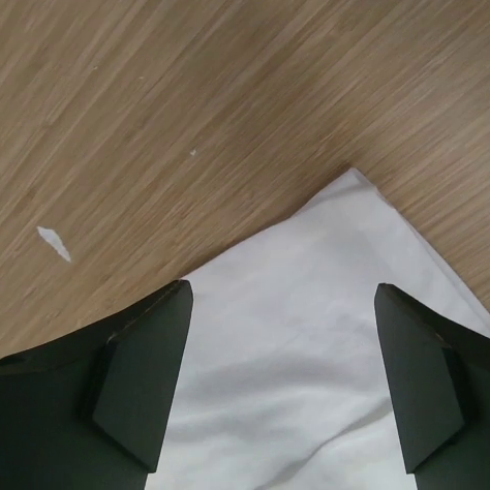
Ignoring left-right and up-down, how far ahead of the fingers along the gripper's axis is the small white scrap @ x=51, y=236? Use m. About 0.088 m, forward only.
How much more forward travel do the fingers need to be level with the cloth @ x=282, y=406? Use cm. 1.0 cm or so.
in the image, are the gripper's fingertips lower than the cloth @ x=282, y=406 No.
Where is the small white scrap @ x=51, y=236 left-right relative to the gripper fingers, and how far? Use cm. Estimate: 15.2 cm left.
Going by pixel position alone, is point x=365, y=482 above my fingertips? No.
